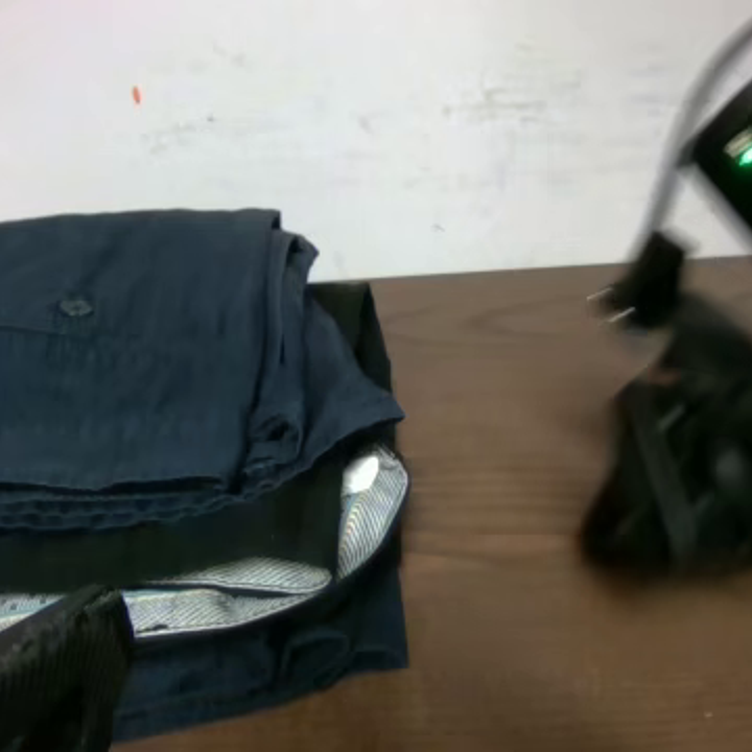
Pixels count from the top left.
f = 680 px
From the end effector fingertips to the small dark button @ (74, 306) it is 297mm.
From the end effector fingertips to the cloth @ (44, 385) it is 263mm.
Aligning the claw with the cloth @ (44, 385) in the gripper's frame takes 175mm left and 59mm down.
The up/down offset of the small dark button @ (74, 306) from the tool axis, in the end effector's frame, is 39mm down.
